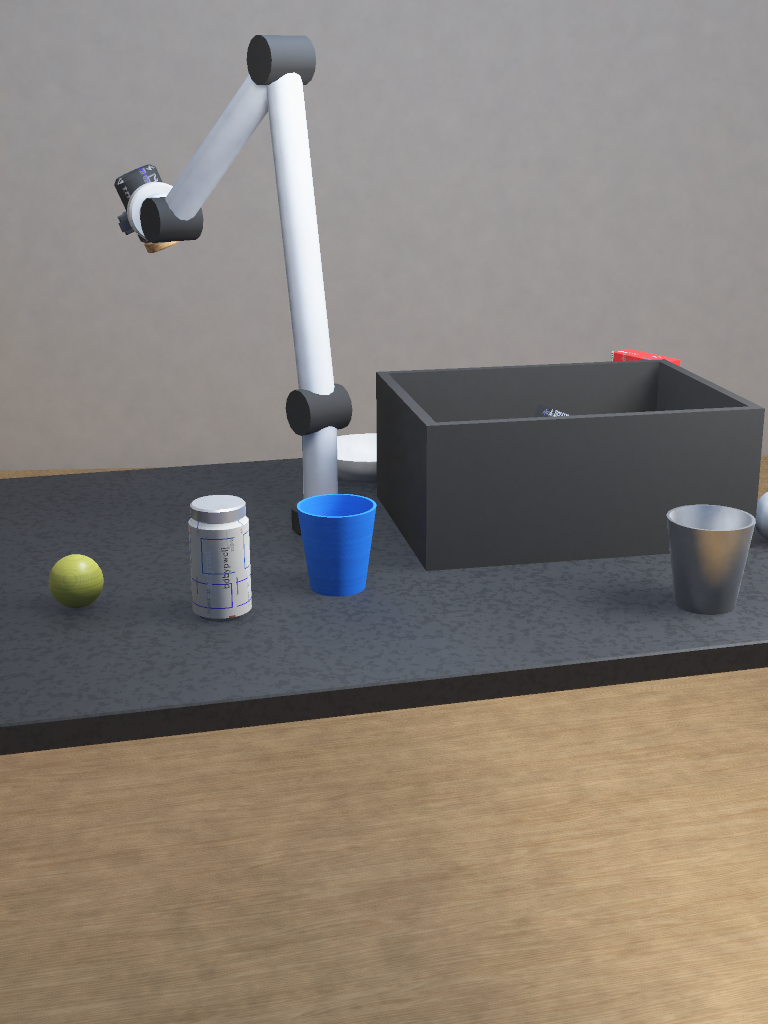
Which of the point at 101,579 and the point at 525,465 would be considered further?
the point at 525,465

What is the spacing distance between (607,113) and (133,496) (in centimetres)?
317.1

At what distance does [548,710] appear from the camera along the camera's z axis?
2.918 m

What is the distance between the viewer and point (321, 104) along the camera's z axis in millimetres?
4447

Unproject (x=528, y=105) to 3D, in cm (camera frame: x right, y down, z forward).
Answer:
(47.8, -134.4, 448.8)

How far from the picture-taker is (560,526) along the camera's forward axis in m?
1.561

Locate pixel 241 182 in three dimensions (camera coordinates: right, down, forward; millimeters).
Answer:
(-473, -1094, 4506)

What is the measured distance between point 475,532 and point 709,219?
3.412 metres

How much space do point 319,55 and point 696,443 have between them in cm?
321.5

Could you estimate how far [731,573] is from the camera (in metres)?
1.398

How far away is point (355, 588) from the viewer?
1474 mm

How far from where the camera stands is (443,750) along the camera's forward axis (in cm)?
274.6

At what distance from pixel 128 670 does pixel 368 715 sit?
1650mm

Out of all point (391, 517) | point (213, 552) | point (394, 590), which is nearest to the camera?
point (213, 552)

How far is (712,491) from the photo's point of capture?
1.586 metres

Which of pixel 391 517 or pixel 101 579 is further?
pixel 391 517

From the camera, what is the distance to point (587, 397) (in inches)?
71.98
